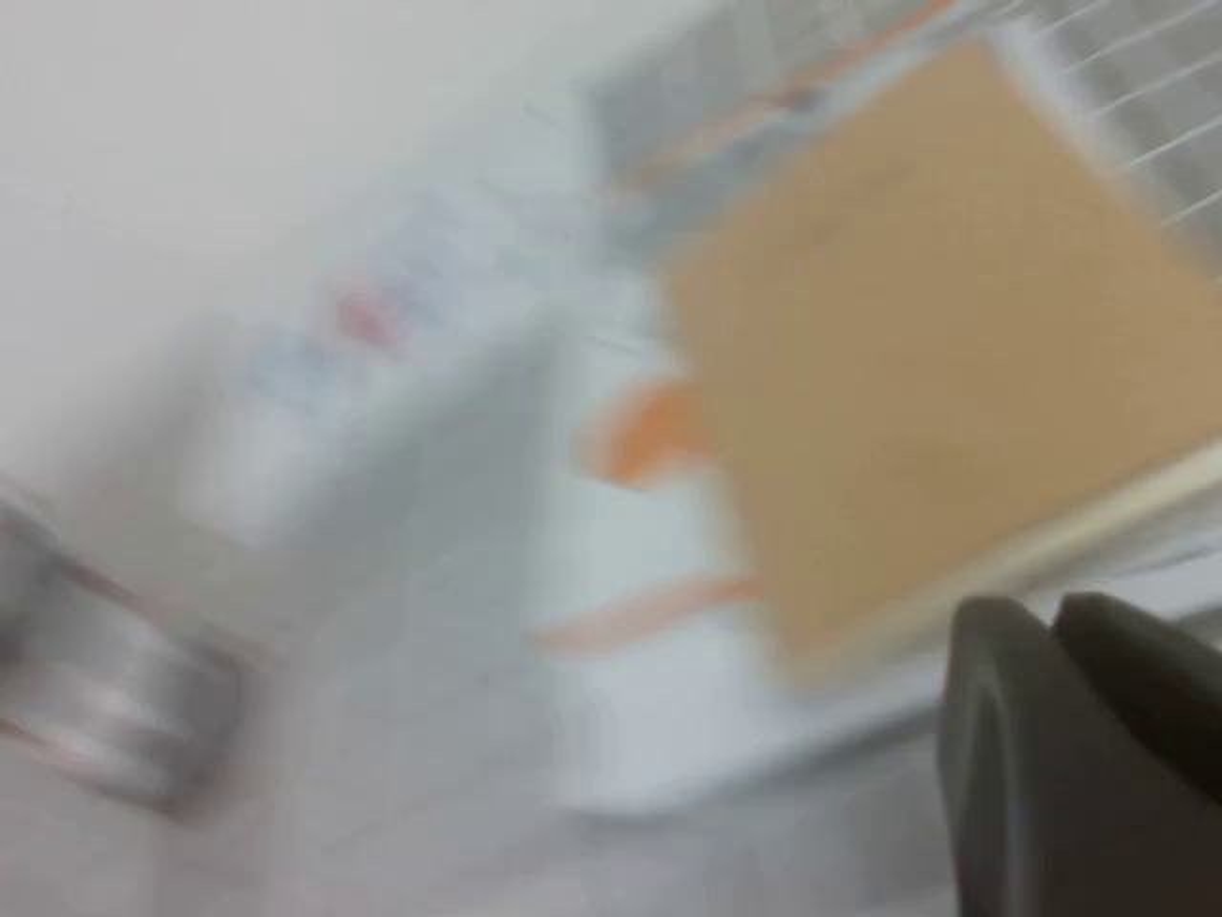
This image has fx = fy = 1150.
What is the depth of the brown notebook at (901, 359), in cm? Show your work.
Actual size: about 12.5 cm
Edge pixels: (718, 452), (1157, 232)
Size in the image = sqrt((1157 - 718)^2 + (452 - 232)^2) = 491 px
Depth = focal length * actual size / size in the image = 1150 * 12.5 / 491 = 29.3 cm
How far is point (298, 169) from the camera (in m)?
0.710
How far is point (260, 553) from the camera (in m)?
0.567
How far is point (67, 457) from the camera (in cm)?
82.2
